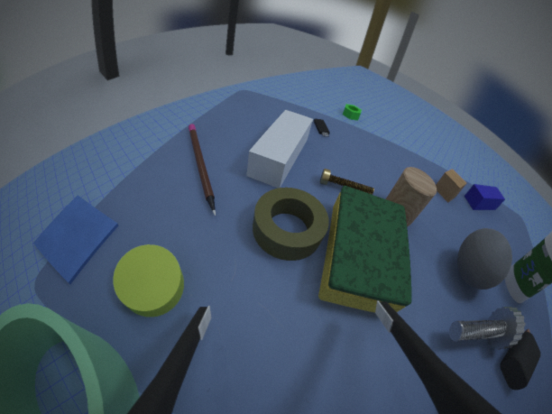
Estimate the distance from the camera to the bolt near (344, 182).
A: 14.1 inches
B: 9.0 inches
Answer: B
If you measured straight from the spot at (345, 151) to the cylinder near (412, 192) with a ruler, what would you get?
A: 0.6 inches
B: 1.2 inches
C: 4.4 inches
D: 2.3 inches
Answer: C
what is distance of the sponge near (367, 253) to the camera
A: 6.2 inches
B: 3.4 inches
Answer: A
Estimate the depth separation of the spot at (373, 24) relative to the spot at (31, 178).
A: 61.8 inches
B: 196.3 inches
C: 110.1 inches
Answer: A
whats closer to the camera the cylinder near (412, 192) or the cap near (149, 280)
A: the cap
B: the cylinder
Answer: A
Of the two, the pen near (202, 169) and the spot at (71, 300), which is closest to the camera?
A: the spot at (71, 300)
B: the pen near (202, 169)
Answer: A
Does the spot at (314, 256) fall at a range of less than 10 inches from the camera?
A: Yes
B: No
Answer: A
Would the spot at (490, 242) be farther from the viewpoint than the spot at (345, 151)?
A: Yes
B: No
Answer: B
